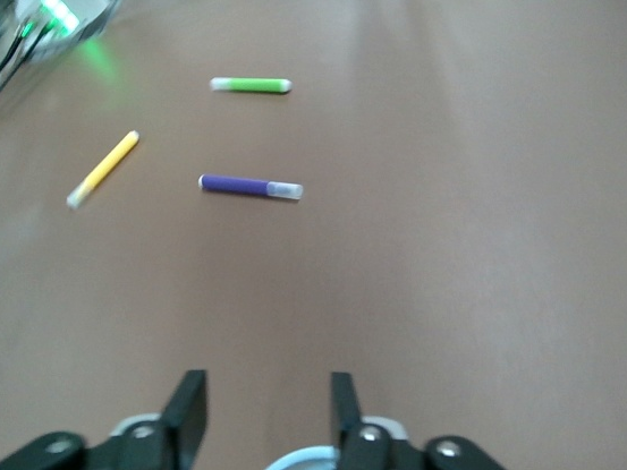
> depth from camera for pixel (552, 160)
37.8 cm
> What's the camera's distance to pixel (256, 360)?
35.7 cm
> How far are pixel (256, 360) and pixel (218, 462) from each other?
7.9 cm
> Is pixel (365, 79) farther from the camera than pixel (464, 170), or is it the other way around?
pixel (365, 79)
